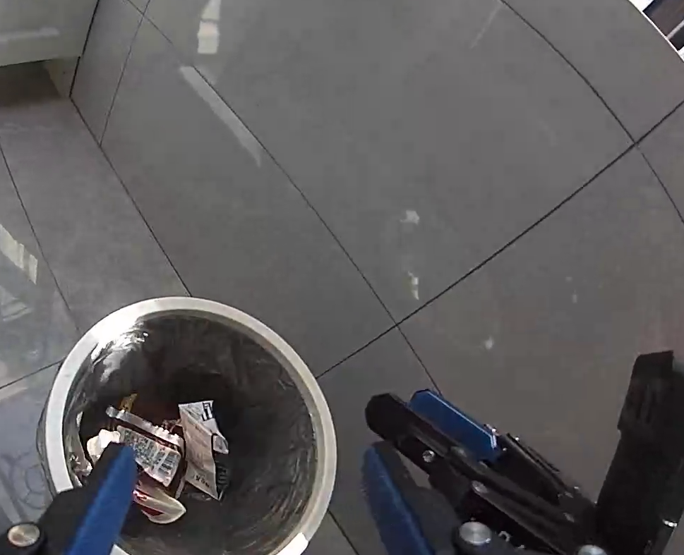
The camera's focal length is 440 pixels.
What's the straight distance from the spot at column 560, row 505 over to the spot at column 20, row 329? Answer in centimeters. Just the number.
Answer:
63.4
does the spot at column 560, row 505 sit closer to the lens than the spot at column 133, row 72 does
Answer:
yes
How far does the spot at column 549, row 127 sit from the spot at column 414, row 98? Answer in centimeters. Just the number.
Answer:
12.5
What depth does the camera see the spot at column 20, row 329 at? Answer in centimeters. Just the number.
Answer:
47.6
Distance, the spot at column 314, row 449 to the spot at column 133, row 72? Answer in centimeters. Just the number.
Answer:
63.9
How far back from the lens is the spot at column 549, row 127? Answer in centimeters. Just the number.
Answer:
30.9
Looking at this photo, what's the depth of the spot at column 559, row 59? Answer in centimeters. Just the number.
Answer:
28.3
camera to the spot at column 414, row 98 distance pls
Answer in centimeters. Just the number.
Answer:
37.1
